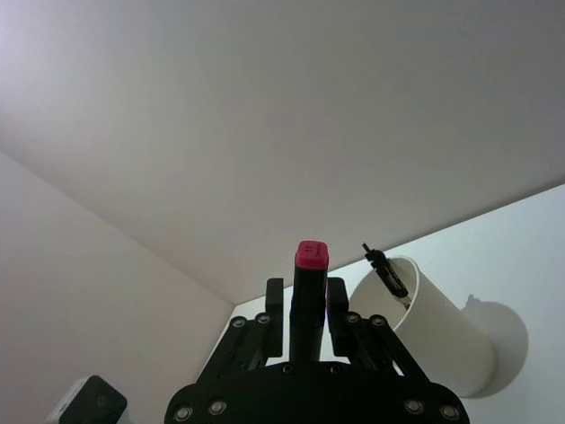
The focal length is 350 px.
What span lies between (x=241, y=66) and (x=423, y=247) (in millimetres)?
339

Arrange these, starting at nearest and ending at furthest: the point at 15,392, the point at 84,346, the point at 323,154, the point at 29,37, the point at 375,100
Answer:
the point at 375,100, the point at 323,154, the point at 29,37, the point at 15,392, the point at 84,346

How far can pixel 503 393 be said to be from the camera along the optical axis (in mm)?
281

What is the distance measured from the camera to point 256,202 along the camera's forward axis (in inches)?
24.17

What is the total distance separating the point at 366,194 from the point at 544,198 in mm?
202

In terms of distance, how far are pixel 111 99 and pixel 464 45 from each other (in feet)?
1.63

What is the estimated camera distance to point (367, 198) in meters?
0.50

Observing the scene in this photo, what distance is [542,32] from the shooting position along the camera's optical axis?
0.28m

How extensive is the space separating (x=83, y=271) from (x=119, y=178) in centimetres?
29.4

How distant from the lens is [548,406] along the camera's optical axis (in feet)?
0.82

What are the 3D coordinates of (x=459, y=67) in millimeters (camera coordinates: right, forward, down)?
(163, 322, -133)

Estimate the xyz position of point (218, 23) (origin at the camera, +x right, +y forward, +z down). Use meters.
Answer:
(-0.070, 0.384, -0.206)

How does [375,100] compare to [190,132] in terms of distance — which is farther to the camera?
[190,132]

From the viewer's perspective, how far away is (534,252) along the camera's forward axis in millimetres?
339

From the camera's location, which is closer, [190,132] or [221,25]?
[221,25]

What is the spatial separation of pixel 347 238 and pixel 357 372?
0.48m

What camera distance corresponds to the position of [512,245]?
14.41 inches

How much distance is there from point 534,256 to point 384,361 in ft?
0.95

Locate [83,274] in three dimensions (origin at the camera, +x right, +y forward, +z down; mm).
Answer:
(-492, 864, 154)

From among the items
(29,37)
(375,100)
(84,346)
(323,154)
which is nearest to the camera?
(375,100)

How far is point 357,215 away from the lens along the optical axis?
53.5 cm

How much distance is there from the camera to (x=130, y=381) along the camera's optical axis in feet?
2.76

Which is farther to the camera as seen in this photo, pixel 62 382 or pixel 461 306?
pixel 62 382
